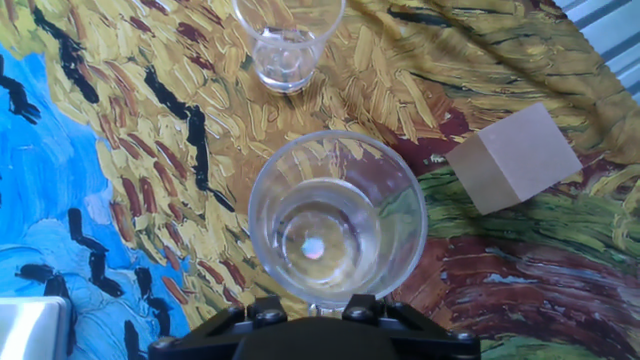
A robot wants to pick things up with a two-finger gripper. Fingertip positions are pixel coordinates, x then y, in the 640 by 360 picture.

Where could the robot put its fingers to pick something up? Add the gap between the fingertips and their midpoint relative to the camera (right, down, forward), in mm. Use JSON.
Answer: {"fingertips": [[483, 118], [535, 207]], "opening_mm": 80, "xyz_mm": [145, -11, 354]}

